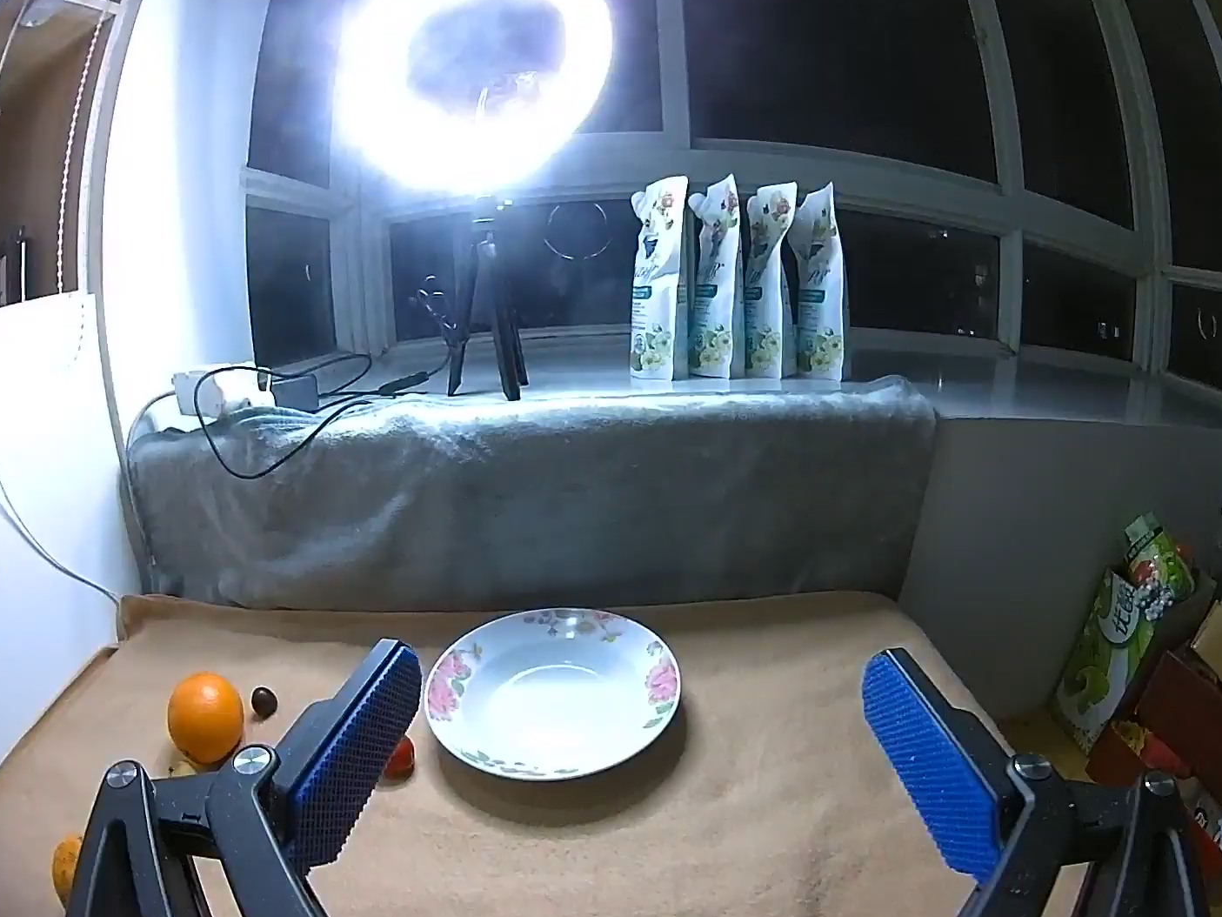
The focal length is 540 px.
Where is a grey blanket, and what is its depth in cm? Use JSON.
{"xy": [424, 502], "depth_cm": 40.5}
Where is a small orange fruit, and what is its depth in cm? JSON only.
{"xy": [206, 706], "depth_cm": 27.4}
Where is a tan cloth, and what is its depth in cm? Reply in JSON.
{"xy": [728, 903], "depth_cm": 21.2}
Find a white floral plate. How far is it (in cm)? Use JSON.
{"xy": [539, 694], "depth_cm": 37.4}
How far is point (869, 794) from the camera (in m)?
0.268
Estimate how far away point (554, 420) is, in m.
0.406
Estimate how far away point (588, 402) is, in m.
0.418
